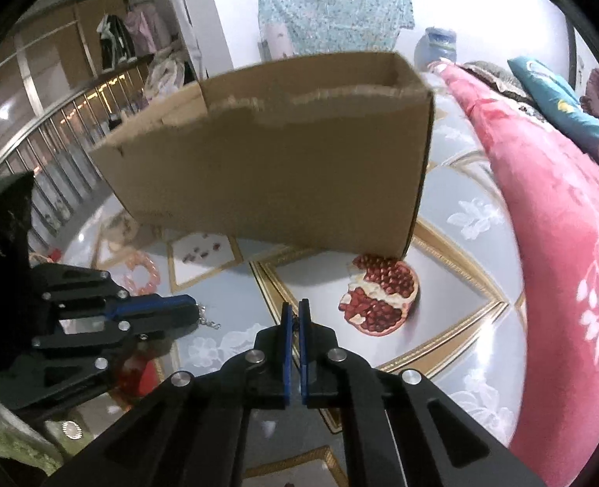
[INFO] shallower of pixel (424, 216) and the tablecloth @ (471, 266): the tablecloth @ (471, 266)
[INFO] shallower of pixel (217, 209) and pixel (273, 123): pixel (273, 123)
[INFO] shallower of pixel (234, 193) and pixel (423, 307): pixel (423, 307)
